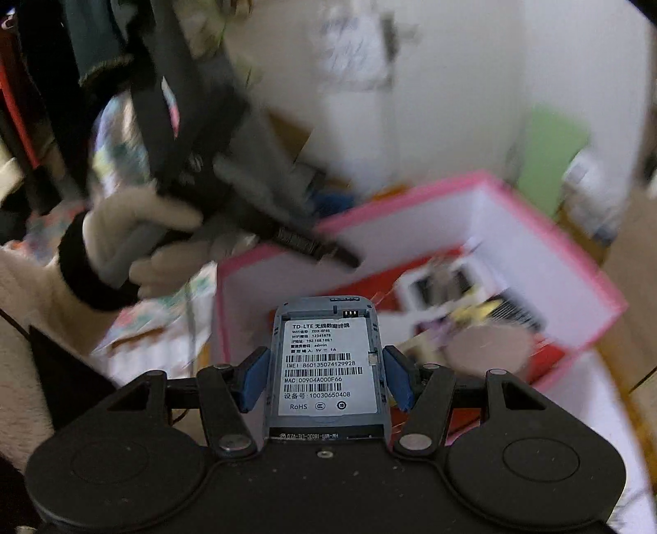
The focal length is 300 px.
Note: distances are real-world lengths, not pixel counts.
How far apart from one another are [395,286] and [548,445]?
28.1 cm

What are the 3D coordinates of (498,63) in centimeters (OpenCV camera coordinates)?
(86.7, -110.7, 103.1)

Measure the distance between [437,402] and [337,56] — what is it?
1.29m

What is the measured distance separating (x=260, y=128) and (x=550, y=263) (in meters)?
0.88

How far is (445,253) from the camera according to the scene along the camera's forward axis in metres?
0.35

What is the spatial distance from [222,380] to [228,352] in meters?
0.14

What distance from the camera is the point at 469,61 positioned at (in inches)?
40.26

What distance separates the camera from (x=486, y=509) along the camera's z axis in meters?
0.04

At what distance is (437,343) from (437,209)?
14.2cm

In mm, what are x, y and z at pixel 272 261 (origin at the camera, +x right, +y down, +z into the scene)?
(-49, -23, 284)

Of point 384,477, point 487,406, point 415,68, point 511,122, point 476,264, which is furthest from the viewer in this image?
point 511,122

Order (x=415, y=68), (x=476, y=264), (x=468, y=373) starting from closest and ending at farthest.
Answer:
1. (x=468, y=373)
2. (x=476, y=264)
3. (x=415, y=68)

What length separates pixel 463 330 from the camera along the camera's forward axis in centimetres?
26.8

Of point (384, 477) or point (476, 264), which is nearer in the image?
point (384, 477)

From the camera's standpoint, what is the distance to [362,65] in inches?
39.44

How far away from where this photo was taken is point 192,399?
0.08 m

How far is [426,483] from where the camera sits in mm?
46

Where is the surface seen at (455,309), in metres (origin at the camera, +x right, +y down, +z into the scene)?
(0.134, 0.024, 0.291)

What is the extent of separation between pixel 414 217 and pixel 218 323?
0.715 feet

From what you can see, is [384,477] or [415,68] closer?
[384,477]

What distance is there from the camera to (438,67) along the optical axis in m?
1.04

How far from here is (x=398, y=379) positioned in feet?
0.35

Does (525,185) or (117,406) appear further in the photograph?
(525,185)
